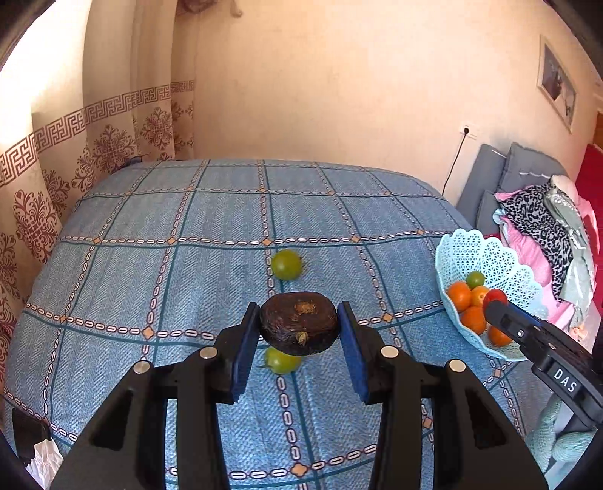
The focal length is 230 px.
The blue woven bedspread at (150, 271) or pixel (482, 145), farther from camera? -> Pixel (482, 145)
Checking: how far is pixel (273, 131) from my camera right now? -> ~1.025 m
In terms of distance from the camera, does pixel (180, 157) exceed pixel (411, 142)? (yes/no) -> No
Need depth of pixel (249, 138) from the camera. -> ~1.033 m
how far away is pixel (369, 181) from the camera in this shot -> ~0.498 m
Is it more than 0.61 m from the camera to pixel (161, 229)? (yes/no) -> No
